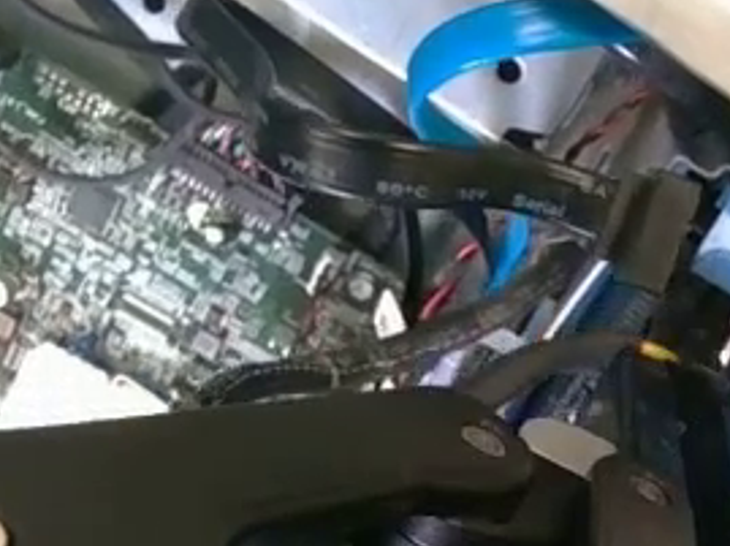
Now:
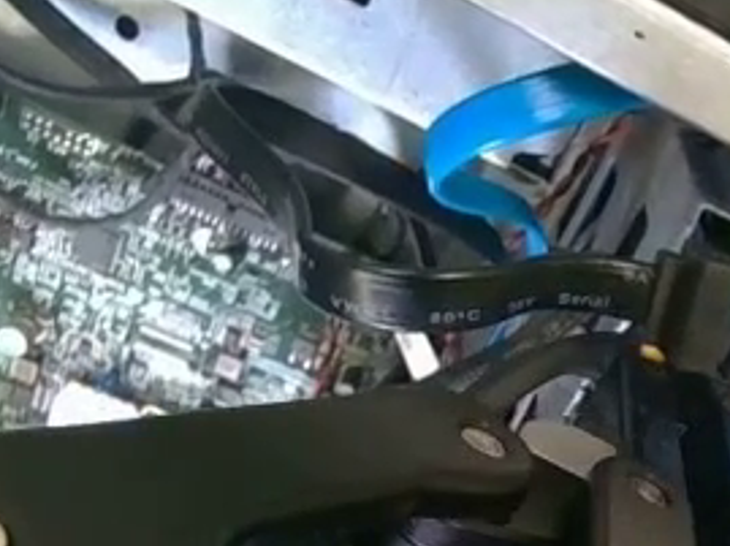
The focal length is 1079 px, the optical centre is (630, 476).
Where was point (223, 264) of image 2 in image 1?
[215, 238]
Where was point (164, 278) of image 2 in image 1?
[154, 247]
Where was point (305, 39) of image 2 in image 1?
out of view
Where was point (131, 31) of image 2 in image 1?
[157, 4]
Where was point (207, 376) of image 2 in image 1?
[184, 352]
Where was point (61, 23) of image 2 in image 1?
out of view
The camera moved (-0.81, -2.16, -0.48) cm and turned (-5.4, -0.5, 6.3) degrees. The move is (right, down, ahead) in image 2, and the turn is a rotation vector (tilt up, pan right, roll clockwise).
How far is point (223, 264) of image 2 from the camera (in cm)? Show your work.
Same point in image 1: (215, 238)
Lens distortion: small
With the camera's turn undone = (215, 238) rotated by (5.4, 0.5, -6.3) degrees = (186, 178)
Shift in y = 178 - 264 = -86 px
Pixels from centre = 178 - 476 = -298 px
Depth = (focal length * move down - pixels from centre * move ahead) / shift = (1079 * (-2.16) - (-298) * (-0.48)) / (-86) = (-2330.64 - 143.04) / (-86) = -2473.68 / (-86) = 28.8 cm
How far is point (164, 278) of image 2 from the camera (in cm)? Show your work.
Same point in image 1: (154, 247)
Lens distortion: small
With the camera's turn undone = (154, 247) rotated by (5.4, 0.5, -6.3) degrees = (126, 194)
Shift in y = 194 - 278 = -84 px
Pixels from centre = 194 - 476 = -282 px
Depth = (focal length * move down - pixels from centre * move ahead) / shift = (1079 * (-2.16) - (-282) * (-0.48)) / (-84) = (-2330.64 - 135.36) / (-84) = -2466 / (-84) = 29.4 cm
